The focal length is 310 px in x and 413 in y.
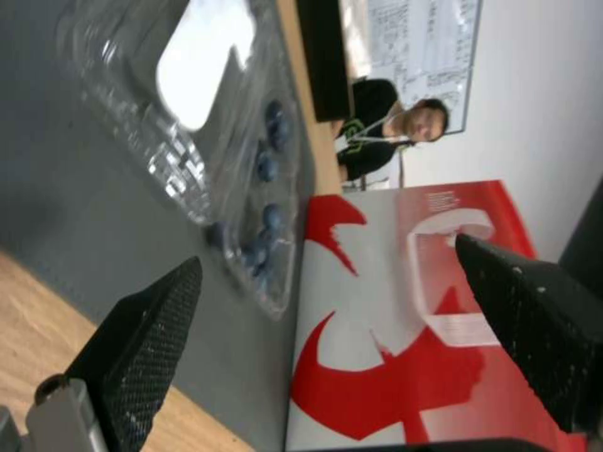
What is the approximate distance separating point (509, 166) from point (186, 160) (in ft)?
10.790

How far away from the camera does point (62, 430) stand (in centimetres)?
6.4

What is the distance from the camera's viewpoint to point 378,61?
8.133ft

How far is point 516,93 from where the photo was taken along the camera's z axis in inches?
95.94

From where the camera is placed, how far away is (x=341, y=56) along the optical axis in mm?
542

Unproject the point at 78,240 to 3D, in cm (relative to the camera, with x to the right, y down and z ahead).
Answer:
(-9.0, 0.3, 12.4)

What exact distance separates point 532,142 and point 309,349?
10.194ft

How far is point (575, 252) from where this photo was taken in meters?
3.180

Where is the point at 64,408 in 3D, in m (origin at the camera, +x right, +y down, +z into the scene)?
(-0.049, 0.028, 0.064)

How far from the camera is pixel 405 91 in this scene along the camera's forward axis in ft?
8.371

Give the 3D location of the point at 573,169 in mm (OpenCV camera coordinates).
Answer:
(2475, -405, 2712)

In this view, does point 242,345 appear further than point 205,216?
Yes

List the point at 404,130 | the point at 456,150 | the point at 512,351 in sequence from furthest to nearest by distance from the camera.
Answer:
the point at 456,150 > the point at 404,130 > the point at 512,351

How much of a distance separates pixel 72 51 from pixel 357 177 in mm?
2042

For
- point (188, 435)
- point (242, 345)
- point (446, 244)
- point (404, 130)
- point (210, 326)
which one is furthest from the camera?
point (404, 130)

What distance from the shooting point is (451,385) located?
304 mm

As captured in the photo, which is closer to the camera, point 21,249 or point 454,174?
point 21,249

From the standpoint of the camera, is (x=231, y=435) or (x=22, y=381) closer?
(x=22, y=381)

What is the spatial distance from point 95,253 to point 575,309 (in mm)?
164

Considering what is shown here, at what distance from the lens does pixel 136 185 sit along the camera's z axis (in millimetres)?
156

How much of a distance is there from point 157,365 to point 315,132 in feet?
1.770

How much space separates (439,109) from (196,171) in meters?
1.815

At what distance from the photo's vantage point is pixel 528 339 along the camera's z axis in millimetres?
81
